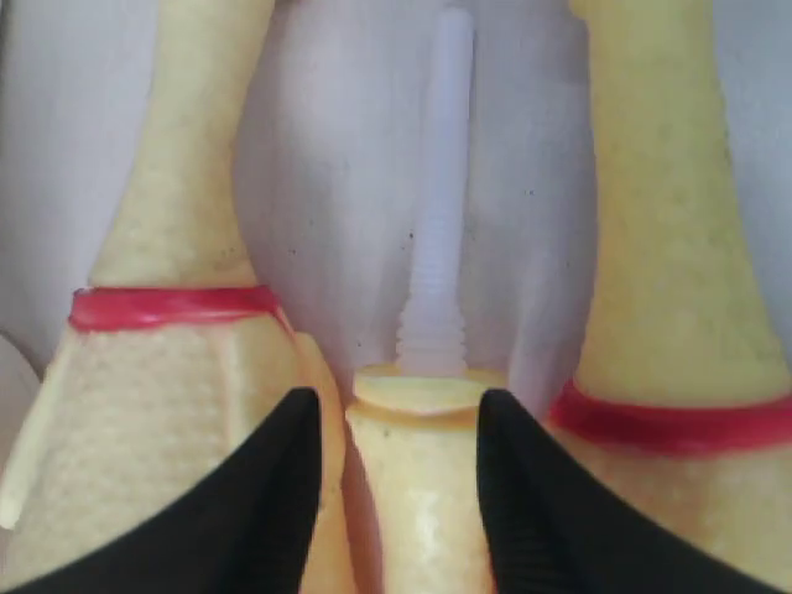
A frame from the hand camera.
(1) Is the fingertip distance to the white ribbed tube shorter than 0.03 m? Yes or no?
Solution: No.
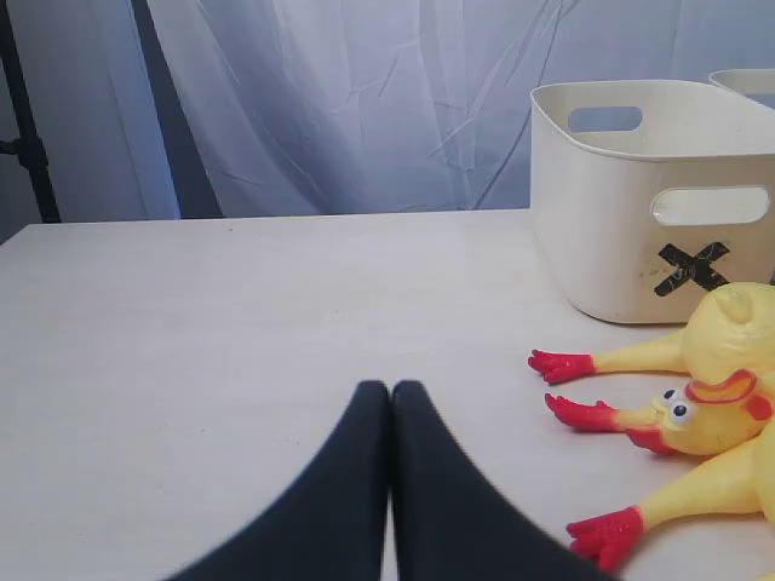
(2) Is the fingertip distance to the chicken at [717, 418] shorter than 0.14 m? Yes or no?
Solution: No.
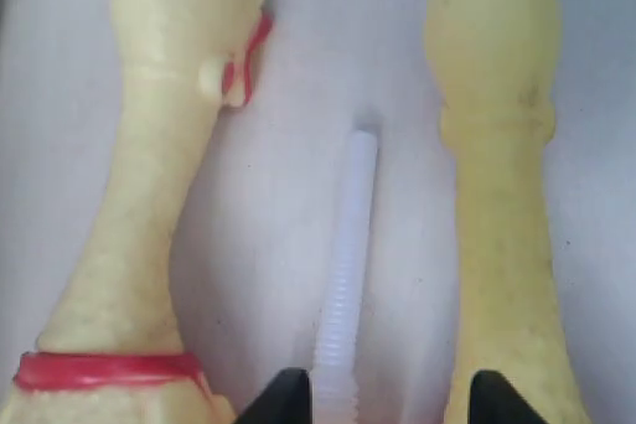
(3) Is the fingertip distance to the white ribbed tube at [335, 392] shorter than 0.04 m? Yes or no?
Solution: No.
